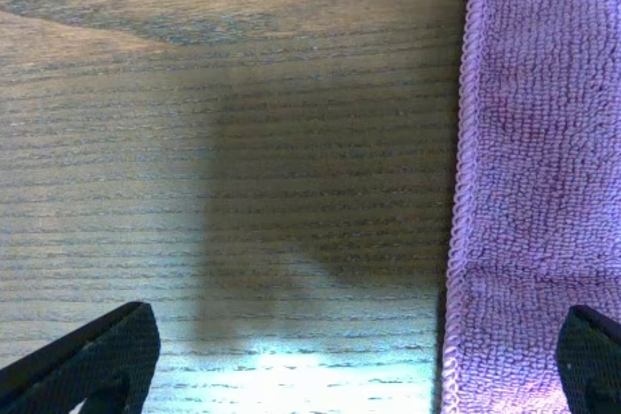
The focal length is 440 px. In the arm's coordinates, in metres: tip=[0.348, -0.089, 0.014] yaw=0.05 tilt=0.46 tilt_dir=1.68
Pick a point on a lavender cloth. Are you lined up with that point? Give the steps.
Lavender cloth: pixel (617, 200)
Where the gripper would land: (352, 294)
Gap right in the image ~ 0.069 m
Gap up in the image ~ 0.027 m
Image right, in the arm's axes = (cos(yaw), sin(yaw)) = (cos(0.05), sin(0.05)) = (0.999, 0.050)
Image up, in the arm's axes = (-sin(yaw), cos(yaw)) = (-0.050, 0.999)
Move = gap right * image right + gap up * image up = 0.069 * (0.999, 0.050) + 0.027 * (-0.050, 0.999) = (0.068, 0.030) m
Target = tip + move = (0.348, -0.089) + (0.068, 0.030) = (0.416, -0.059) m
Distance to move = sqrt(0.068**2 + 0.030**2) = 0.074 m
Lined up (within 0.02 m)? 0.074 >= 0.02, so no
